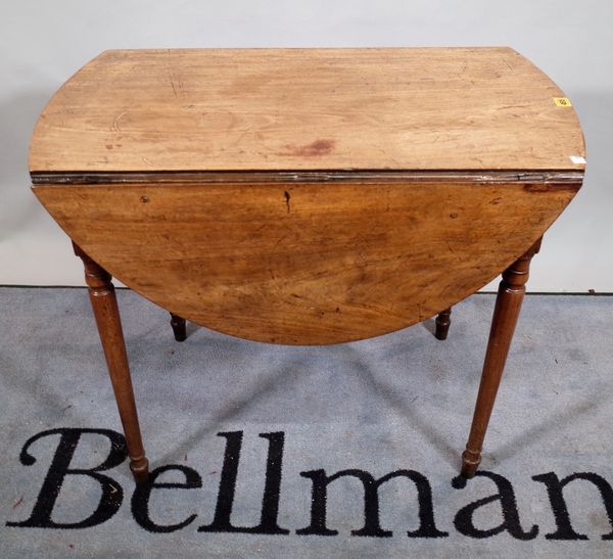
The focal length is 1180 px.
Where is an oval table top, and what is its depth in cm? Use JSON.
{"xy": [308, 179], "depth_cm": 181.7}
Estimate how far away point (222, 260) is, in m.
1.904
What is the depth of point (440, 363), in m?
2.551
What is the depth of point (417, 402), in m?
2.449
